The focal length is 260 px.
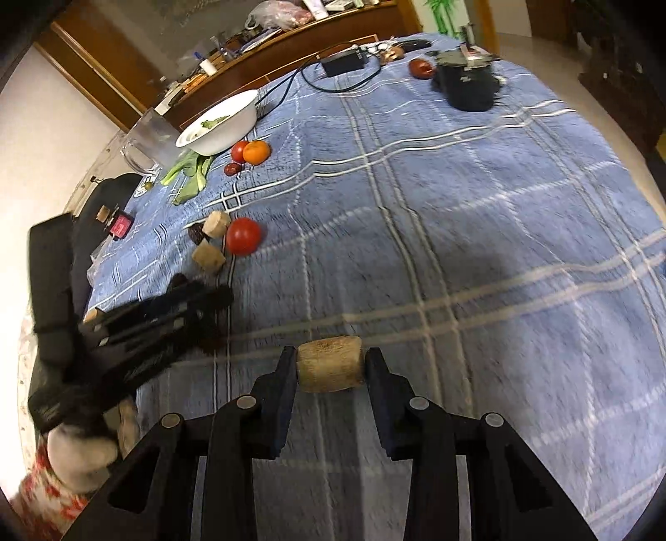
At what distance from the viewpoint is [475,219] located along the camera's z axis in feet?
0.451

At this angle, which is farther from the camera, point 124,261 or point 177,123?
point 177,123

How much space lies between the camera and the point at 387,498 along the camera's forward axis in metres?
0.097

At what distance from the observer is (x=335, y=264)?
17.0 cm

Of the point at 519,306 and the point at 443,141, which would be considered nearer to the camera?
the point at 519,306

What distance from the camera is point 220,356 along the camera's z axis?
0.181 meters

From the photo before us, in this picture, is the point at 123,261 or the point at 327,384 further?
the point at 123,261

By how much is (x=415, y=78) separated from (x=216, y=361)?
0.387 metres

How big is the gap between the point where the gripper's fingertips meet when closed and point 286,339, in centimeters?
4.4

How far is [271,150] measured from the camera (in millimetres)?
271

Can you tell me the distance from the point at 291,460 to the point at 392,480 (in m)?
0.061

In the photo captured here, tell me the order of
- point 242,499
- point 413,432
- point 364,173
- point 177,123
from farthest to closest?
1. point 177,123
2. point 364,173
3. point 413,432
4. point 242,499

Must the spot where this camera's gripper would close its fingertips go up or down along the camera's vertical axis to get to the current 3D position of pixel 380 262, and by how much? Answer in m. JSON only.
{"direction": "up", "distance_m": 0.052}

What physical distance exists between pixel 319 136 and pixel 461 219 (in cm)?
15.8

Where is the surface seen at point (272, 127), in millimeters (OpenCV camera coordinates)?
(-79, -226, 304)

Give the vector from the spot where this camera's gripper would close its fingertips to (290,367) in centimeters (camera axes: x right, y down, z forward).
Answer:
(-1.7, -0.4, -3.1)

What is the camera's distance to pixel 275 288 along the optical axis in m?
0.184

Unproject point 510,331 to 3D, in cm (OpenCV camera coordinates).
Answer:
(9.5, 2.3, 10.7)

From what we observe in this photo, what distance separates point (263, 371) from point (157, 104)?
1399 mm

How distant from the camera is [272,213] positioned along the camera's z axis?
0.712 feet

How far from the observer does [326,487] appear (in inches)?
4.41

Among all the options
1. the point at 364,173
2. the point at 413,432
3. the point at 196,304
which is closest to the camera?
the point at 413,432

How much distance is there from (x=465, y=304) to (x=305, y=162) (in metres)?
0.185

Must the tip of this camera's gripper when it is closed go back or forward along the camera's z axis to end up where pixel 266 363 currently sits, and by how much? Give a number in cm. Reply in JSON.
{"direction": "forward", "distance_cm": 3.3}

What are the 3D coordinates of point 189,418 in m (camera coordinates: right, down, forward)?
(-0.117, 0.109, 0.171)

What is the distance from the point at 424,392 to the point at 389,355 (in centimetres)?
2.8

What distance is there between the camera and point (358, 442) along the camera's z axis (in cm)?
11.8
